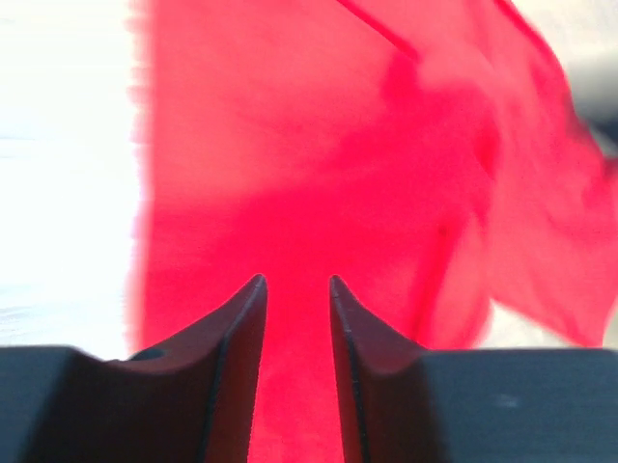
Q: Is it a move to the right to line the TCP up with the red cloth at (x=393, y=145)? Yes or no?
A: yes
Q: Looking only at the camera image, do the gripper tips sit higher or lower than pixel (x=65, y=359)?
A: higher
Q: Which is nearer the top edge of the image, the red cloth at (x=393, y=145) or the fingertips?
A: the red cloth at (x=393, y=145)
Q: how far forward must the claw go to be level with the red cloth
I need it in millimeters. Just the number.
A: 154
